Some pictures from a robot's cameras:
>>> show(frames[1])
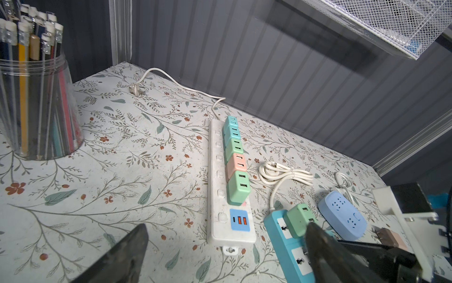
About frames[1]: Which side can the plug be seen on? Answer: right
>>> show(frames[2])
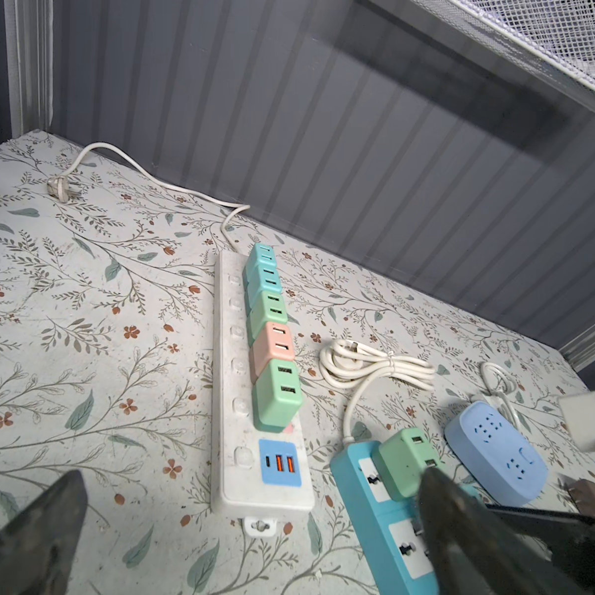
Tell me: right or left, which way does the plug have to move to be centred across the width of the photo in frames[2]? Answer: left
